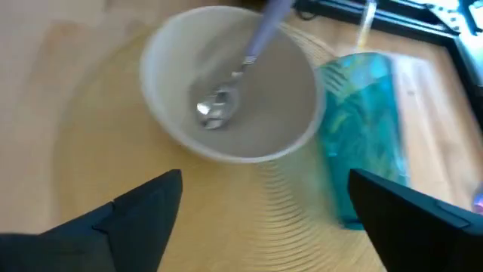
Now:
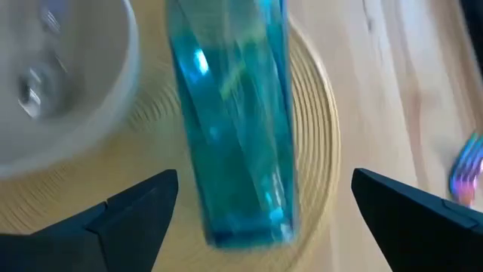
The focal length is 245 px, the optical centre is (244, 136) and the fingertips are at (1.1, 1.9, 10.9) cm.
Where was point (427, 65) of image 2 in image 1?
[449, 125]
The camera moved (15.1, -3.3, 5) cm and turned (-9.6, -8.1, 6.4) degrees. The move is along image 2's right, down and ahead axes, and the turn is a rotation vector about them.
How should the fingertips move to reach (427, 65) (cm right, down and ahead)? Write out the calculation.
Same point in image 1: (449, 125)
Lens distortion: small
Without the rotation = (449, 125) rotated by (9.6, 8.1, -6.4) degrees = (519, 49)
Disparity in x = 519 - 427 = 92 px
Pixels from centre = 519 - 244 = 275 px
Depth = (focal length * move right - pixels from centre * move ahead) / disparity = (245 * 15.1 - 275 * 5) / 92 = (3699.5 - 1375) / 92 = 2324.5 / 92 = 25.3 cm
Right of the camera ≈ 19.1 cm
Down from the camera ≈ -7.4 cm
From the fingertips = (right, down, depth) - fingertips = (19.1, -7.4, 25.3) - (1.1, 1.9, 10.9) = (18.0, -9.3, 14.4) cm
Is that point where the fingertips would close? no
